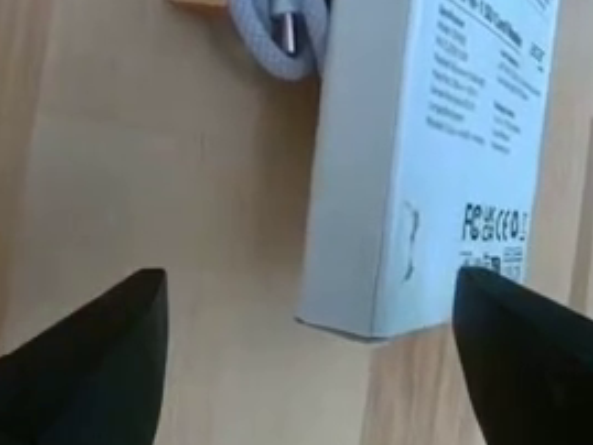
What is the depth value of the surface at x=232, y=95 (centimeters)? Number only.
13.2

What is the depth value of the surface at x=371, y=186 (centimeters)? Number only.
11.1

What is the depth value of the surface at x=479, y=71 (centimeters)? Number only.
13.3

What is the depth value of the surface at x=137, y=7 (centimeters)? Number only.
11.7

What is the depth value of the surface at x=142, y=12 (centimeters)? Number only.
11.7

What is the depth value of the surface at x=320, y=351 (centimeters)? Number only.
15.6

